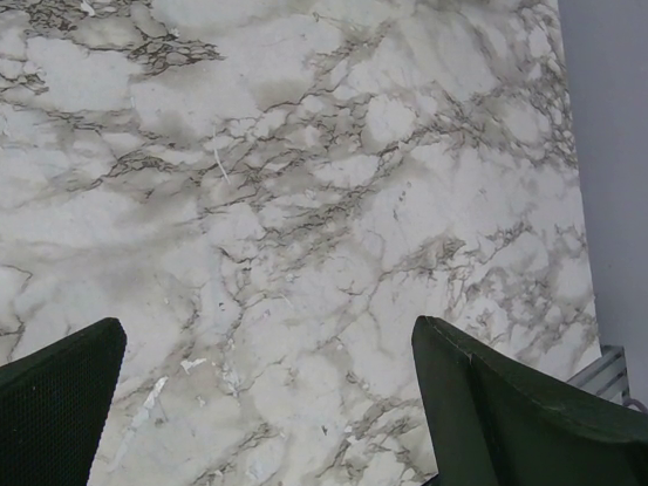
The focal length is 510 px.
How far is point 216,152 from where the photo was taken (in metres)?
0.345

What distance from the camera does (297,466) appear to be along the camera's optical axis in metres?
0.370

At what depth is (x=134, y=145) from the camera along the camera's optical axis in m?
0.306

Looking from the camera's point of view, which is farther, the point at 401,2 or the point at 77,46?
the point at 401,2

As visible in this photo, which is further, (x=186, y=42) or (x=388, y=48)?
(x=388, y=48)

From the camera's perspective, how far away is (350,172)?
16.91 inches

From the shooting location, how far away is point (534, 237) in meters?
0.635

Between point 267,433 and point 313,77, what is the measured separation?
275 mm

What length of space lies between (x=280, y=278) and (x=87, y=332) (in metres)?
0.253

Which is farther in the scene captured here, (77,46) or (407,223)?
(407,223)

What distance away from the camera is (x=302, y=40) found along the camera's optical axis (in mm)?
405

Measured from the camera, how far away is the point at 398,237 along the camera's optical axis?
0.465 metres

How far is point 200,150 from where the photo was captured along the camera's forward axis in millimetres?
337

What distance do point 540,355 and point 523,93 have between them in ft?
1.046

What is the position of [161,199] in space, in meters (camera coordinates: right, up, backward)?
(-0.103, 0.027, -0.315)

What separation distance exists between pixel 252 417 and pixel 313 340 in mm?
76

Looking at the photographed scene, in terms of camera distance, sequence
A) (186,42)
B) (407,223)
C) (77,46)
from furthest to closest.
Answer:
(407,223) > (186,42) > (77,46)

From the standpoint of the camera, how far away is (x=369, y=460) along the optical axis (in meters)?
0.421

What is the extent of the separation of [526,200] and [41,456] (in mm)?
617

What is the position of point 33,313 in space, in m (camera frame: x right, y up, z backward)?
(-0.156, -0.038, -0.261)

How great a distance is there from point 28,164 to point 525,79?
0.578m

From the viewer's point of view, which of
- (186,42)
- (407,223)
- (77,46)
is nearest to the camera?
(77,46)

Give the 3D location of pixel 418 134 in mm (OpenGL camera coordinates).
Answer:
(89, 103, -495)
